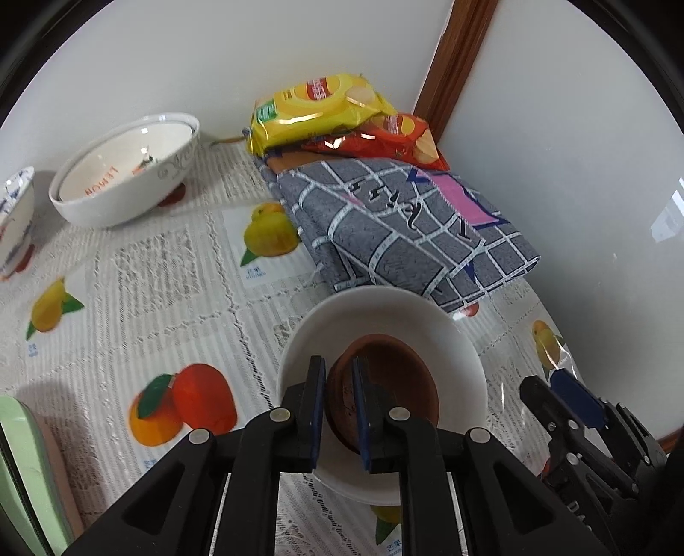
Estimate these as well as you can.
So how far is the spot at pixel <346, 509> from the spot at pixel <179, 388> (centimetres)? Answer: 13.8
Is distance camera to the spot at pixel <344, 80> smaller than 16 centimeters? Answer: nope
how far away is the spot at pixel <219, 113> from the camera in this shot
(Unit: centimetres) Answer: 29.4
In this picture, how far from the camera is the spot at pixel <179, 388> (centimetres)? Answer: 14.9
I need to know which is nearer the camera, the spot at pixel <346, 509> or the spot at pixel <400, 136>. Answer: spot at pixel <346, 509>
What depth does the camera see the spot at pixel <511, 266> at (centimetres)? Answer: 24.8
